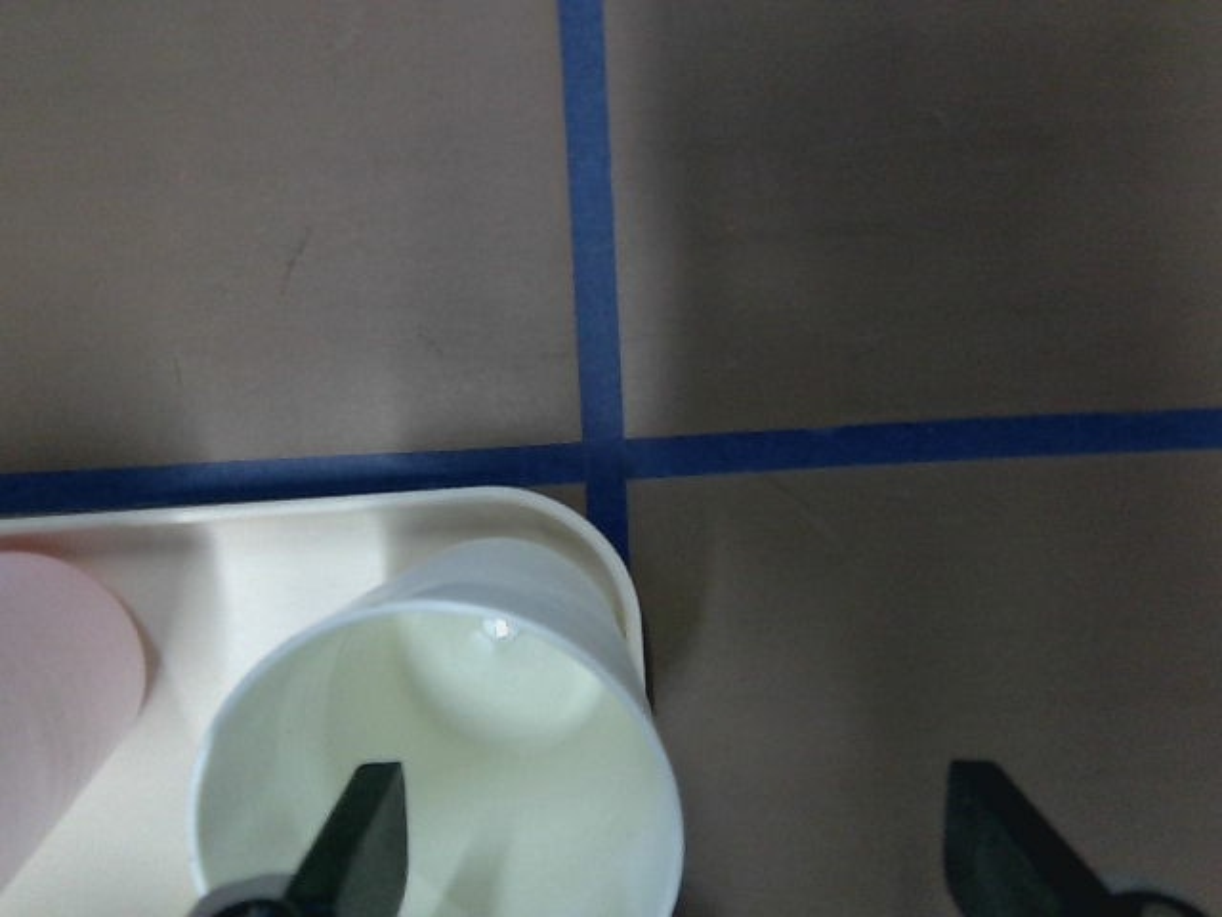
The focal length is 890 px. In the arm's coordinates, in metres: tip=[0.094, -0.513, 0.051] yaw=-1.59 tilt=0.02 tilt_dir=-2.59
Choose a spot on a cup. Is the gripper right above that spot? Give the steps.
Cup: at (482, 669)
Going straight down, the gripper lands at: (665, 661)
Error right in the picture ~ -0.046 m
Error up in the picture ~ -0.001 m
Picture right, in the arm's axes = (cos(yaw), sin(yaw)) = (cos(-1.59), sin(-1.59)) = (-0.019, -1.000)
Picture up, in the arm's axes = (-sin(yaw), cos(yaw)) = (1.000, -0.019)
Move = error right * picture right + error up * picture up = -0.046 * (-0.019, -1.000) + (-0.001) * (1.000, -0.019) = (0.000, 0.046) m
New position = tip + move = (0.094, -0.513) + (0.000, 0.046) = (0.094, -0.467) m
Distance to move = sqrt(0.000**2 + 0.046**2) = 0.046 m
Lined up (within 0.02 m)? 0.046 >= 0.02, so no
